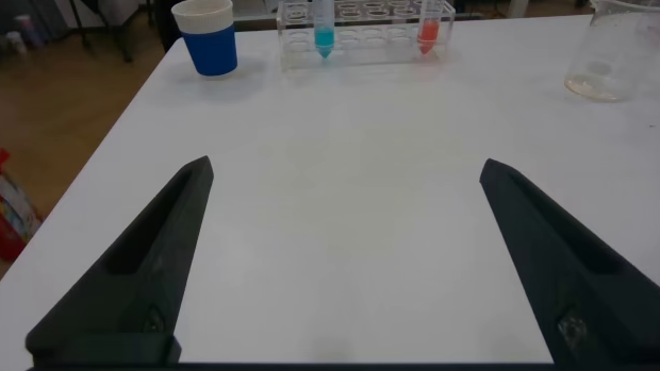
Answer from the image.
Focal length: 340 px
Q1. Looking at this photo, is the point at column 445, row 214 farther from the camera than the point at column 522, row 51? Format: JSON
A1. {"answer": false}

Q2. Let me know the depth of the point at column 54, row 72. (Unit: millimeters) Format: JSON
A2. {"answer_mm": 2175}

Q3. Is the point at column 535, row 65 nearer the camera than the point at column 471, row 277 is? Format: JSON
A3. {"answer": false}

